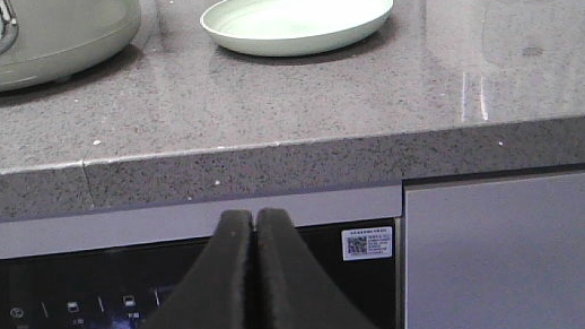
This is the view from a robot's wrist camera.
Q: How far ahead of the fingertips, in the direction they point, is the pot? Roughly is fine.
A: Approx. 0.37 meters.
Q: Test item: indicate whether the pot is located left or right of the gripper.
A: Easy: left.
